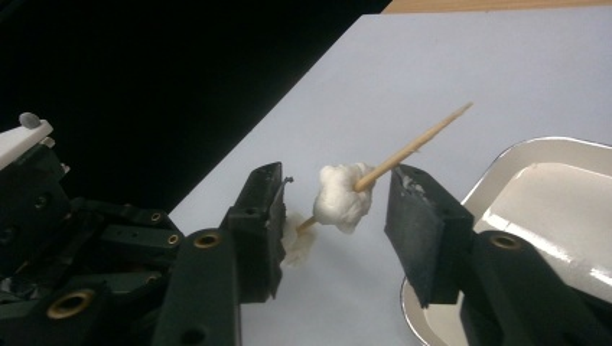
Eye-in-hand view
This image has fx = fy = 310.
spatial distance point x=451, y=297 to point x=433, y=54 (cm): 31.7
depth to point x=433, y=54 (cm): 33.4
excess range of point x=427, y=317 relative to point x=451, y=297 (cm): 10.8
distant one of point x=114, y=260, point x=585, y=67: point x=585, y=67
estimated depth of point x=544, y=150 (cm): 19.8
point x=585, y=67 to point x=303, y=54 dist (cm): 66.8
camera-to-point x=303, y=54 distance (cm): 81.9
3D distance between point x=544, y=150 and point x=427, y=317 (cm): 12.9
